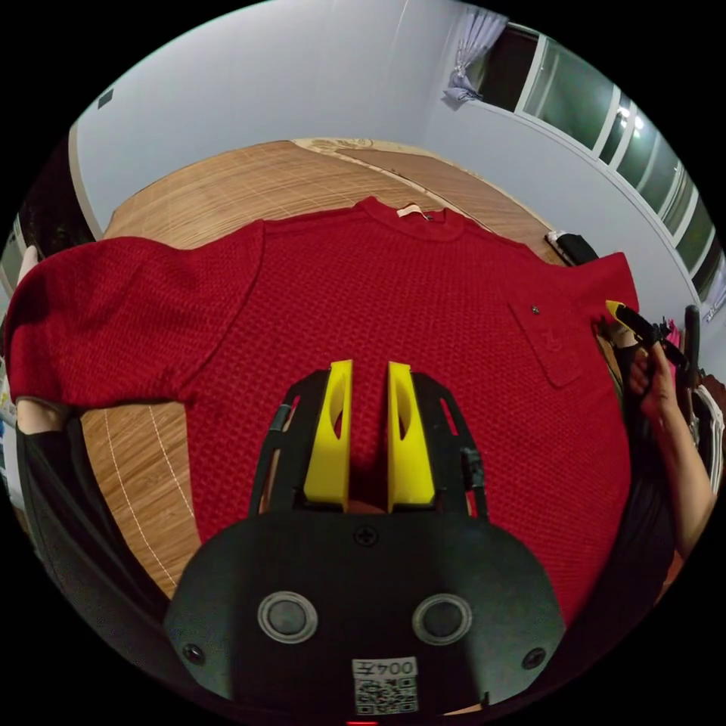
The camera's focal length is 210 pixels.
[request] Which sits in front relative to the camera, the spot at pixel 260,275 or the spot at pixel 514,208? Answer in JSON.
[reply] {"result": "spot at pixel 260,275"}
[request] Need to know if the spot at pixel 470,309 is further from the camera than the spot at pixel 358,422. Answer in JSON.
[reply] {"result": true}
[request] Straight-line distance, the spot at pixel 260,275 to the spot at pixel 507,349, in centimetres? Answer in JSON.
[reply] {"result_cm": 29.0}
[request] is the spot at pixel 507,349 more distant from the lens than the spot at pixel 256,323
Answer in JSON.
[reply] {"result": true}
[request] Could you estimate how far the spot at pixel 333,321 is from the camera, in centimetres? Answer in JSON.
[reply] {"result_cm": 19.1}
